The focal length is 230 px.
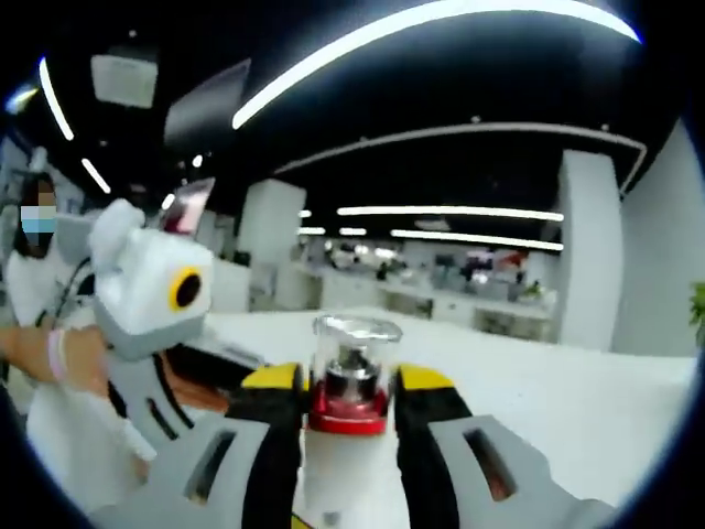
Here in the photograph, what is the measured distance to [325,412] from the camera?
0.300ft

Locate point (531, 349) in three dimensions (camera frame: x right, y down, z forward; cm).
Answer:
(63.0, 29.8, 58.6)

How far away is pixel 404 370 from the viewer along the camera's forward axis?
99 mm

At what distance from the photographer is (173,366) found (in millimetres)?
130

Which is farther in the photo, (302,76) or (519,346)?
(302,76)

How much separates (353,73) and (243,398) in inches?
108.89

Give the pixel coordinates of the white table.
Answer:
(573, 408)

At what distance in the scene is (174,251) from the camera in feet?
0.367

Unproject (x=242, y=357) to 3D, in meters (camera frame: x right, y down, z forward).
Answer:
(-0.085, 0.075, 0.163)

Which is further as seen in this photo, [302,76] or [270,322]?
[302,76]

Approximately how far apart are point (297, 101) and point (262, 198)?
7.550ft

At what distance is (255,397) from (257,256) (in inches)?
177.79

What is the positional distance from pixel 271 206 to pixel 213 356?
4.703m

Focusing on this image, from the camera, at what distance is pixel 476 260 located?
427.8 cm

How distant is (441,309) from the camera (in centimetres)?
211.7

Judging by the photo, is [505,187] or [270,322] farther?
[505,187]

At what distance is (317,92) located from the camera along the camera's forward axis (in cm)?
227.7

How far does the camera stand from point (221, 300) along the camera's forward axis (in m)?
1.877
